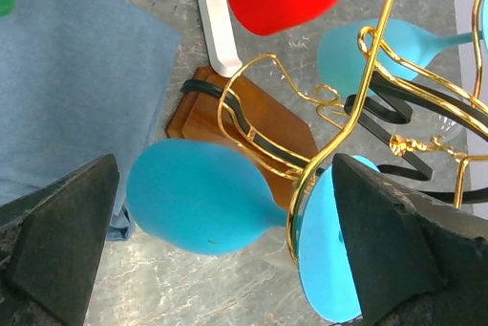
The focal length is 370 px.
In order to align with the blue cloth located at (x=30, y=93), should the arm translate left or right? left
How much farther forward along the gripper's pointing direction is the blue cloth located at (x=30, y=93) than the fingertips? 150 mm
